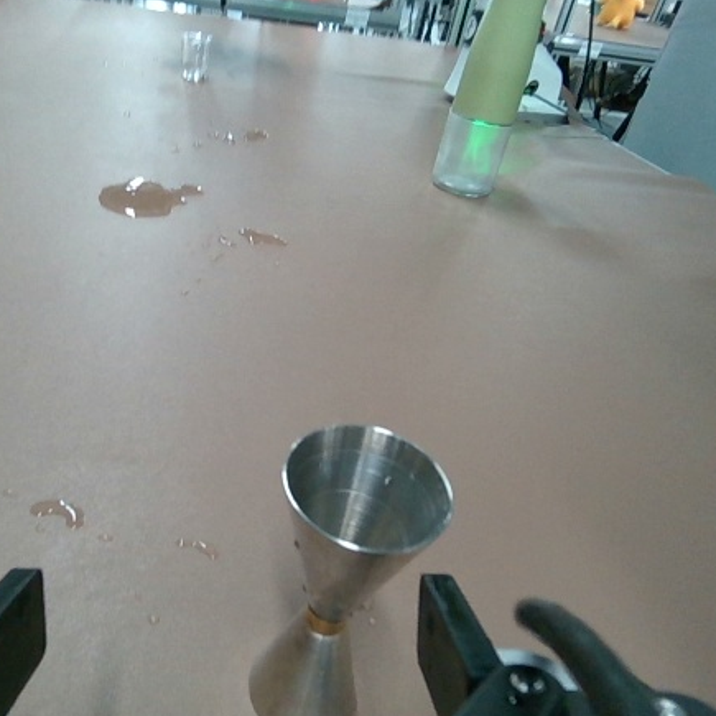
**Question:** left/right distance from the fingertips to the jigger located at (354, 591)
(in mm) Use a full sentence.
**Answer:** Measured sideways from the fingers, the position of the jigger located at (354, 591) is 34 mm right.

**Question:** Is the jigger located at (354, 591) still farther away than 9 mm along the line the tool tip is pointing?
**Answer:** yes

